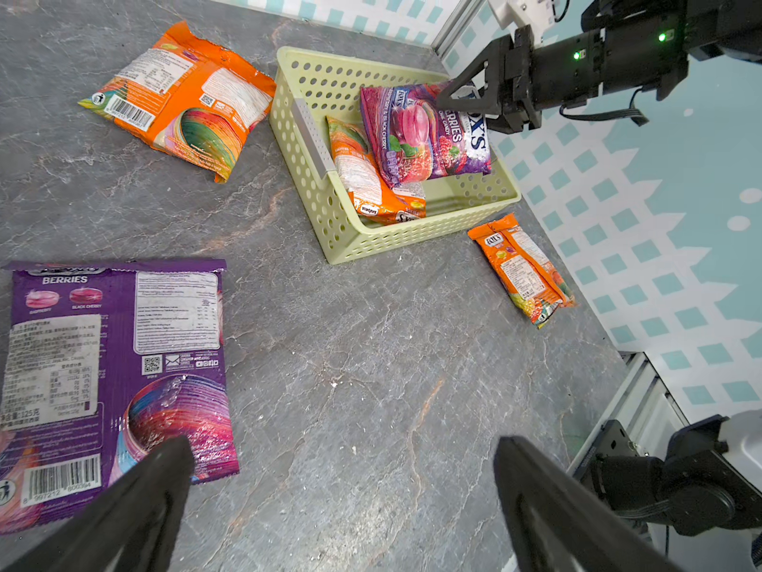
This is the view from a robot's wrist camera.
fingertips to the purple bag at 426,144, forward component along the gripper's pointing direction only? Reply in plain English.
The gripper's remaining advance to be level with the purple bag at 426,144 is 13.4in.
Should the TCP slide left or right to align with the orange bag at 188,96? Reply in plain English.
With the gripper as reference, the orange bag at 188,96 sits to the left.
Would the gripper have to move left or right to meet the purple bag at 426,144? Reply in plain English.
For alignment with the purple bag at 426,144, the direction of travel is right.
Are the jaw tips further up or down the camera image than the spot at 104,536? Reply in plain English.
In the camera image, the jaw tips appear further up.
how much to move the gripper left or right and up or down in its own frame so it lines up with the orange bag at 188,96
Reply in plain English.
The alignment correction needed for the orange bag at 188,96 in the gripper frame is 5.7in left and 3.7in up.
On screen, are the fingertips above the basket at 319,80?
No.
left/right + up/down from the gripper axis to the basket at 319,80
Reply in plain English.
Lining up the fingers on the basket at 319,80 means moving them 0.8in left and 4.4in up.
